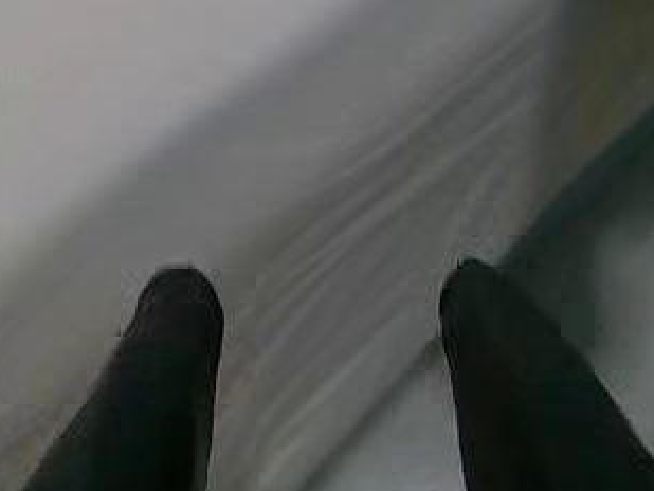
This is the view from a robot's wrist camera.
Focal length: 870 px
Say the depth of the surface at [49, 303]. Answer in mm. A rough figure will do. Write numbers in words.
one hundred ninety-four millimetres
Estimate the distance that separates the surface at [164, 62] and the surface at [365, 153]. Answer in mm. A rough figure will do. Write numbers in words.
sixty-five millimetres
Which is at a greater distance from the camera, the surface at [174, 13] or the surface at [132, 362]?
the surface at [174, 13]
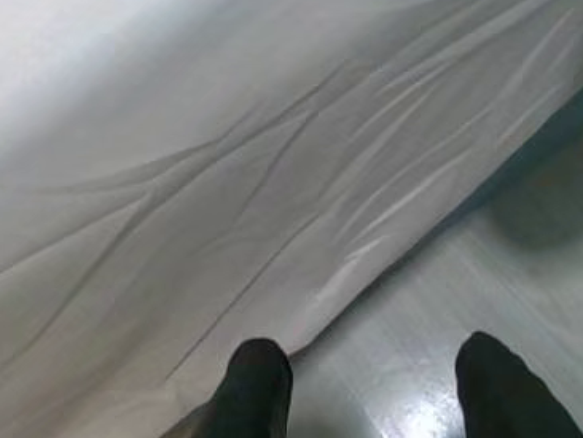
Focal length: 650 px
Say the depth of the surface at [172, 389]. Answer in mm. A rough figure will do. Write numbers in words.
three hundred nine millimetres
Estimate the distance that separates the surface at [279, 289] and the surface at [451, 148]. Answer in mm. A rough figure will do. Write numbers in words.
ninety-eight millimetres
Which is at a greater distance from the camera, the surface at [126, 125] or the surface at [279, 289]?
the surface at [279, 289]
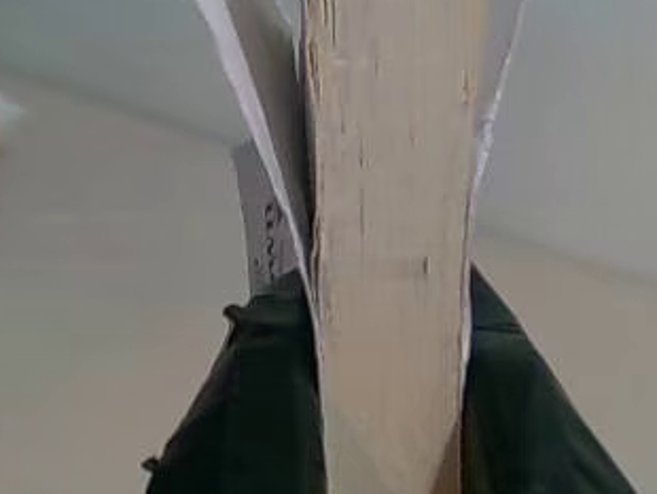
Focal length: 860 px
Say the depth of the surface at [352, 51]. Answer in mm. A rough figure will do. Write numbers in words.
eighty-nine millimetres
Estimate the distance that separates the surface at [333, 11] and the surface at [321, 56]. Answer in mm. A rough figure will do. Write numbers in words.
five millimetres
